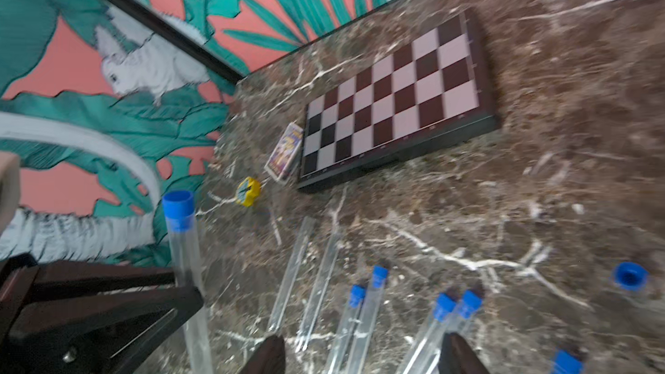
Q1. Check whether the bare tube near <305, 230> lies right of the TCP. True or false?
A1. False.

Q2. Robot, how far are your fingertips from the blue stopper near <632, 274>, in centimeters? Answer in a sentence.
A2. The distance separating the blue stopper near <632, 274> from the fingertips is 21.6 cm.

Q3. What distance along the pointing axis separates the jaws from the chessboard near <418, 102>, in centimeters? Answer in a sentence.
A3. Counting only the direction the gripper points, the chessboard near <418, 102> is ahead of the jaw tips by 28.7 cm.

